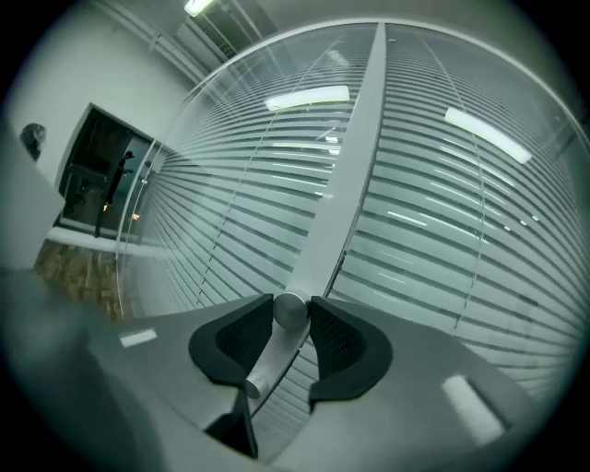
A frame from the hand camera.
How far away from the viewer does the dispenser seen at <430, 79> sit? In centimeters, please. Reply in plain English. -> No dispenser in view, so I can't say.
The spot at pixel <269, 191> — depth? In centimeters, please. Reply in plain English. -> The spot at pixel <269, 191> is at a depth of 18.8 cm.
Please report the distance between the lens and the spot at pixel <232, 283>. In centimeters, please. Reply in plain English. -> The distance between the lens and the spot at pixel <232, 283> is 18.3 cm.
